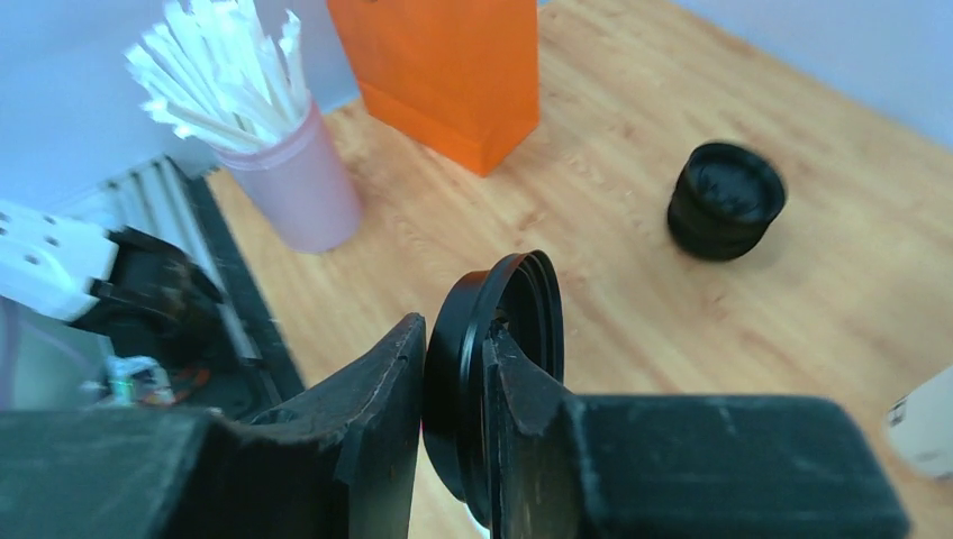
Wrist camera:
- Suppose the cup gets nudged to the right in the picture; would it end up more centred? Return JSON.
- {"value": "yes"}
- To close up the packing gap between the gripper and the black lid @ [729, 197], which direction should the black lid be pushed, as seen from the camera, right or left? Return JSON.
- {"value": "left"}
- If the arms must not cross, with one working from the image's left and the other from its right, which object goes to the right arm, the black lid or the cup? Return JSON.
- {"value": "the black lid"}
